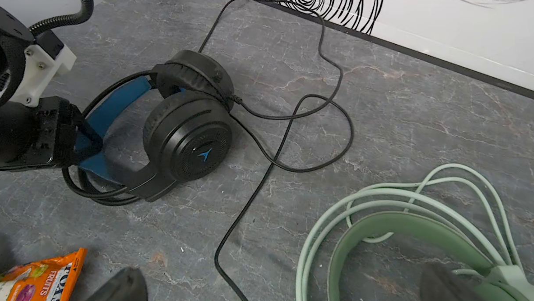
### If this image were projected onto a thin screen and watched from in front of the screen, would the mint-green headset seen at (368, 235) appear to the left or right of the black headset seen at (185, 123)?
Right

### If rows were numbered upward starting from the bottom edge, which of the black headset seen at (185, 123) or the mint-green headset seen at (368, 235) would be in a higher-numbered row?
The black headset

### If the photo were rotated a quarter turn clockwise, would the mint-green headset seen at (368, 235) end up nearer the top or bottom?
Bottom

